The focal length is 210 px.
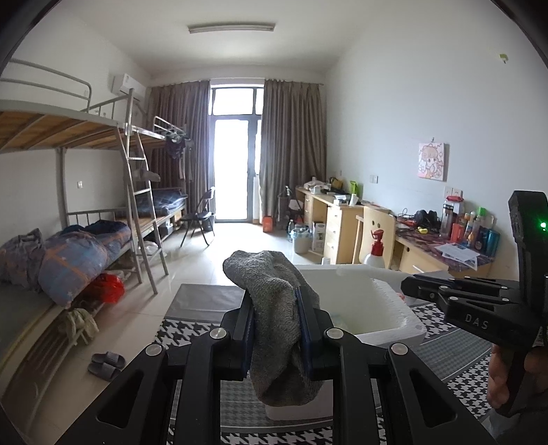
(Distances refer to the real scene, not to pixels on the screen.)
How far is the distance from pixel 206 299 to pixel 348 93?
3.19 meters

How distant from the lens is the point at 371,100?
2046 millimetres

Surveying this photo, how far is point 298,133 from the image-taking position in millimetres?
3557

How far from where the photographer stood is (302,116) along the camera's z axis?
3.49 metres

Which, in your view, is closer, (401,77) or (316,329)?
(316,329)

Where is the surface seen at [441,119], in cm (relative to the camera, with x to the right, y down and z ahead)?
(125.7, -80.9, 110.8)

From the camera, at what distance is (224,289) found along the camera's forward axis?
0.53 m

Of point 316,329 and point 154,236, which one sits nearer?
point 316,329

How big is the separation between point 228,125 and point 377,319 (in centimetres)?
393.7

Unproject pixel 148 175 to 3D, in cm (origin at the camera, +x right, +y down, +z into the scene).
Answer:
(-114.7, -45.2, 170.5)

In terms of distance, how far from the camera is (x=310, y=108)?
346.3cm

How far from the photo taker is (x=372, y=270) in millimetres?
305

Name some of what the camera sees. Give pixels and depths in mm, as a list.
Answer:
- white foam box (395, 308): 210 mm
- grey sock (274, 308): 98 mm

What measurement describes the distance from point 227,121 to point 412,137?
3.09 m

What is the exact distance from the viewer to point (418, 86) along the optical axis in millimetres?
1262

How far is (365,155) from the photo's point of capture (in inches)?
92.99

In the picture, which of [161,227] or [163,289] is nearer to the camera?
[163,289]

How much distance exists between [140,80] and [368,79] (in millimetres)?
3604
